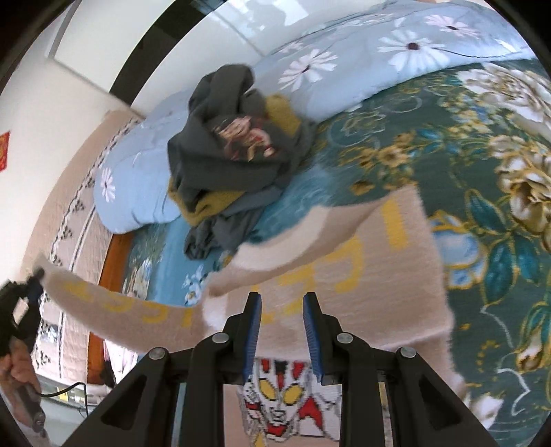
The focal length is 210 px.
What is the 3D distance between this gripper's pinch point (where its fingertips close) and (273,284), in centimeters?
13.2

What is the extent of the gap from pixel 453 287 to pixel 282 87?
0.558 m

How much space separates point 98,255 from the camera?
0.769 m

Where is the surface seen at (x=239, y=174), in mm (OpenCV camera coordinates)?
(-60, -101, 304)

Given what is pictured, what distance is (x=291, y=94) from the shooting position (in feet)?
1.269

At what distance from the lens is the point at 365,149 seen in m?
0.276

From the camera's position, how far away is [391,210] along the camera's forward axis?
173 mm

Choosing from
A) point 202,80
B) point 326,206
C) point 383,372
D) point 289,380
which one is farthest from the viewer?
point 202,80

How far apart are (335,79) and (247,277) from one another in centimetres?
39.8

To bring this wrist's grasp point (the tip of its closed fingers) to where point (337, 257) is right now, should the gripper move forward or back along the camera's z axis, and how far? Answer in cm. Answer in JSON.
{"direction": "forward", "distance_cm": 8.1}

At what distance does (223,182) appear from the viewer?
12.33 inches

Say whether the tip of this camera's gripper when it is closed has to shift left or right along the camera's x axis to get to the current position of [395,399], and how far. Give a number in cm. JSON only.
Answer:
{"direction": "right", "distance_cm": 4.1}

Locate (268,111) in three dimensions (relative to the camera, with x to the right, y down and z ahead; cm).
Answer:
(-1.9, -22.0, 30.7)

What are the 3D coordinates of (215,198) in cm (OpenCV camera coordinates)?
(-10.9, -7.3, 34.5)

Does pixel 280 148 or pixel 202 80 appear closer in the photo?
pixel 280 148

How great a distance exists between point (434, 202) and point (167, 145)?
18.55 inches

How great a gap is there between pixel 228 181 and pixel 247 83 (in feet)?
0.745

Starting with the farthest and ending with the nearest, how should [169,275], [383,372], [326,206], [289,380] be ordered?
1. [169,275]
2. [326,206]
3. [289,380]
4. [383,372]

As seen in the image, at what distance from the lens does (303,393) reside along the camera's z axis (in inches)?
7.16

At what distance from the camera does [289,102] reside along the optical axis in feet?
1.224

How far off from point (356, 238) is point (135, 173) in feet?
2.619

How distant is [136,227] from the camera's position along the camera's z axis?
2.538 ft

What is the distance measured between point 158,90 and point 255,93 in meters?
1.377

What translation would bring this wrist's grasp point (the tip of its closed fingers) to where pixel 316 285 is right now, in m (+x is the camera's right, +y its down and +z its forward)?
(0.038, 0.010, 0.087)

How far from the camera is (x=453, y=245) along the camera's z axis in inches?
6.24

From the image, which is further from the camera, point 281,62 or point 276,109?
point 281,62
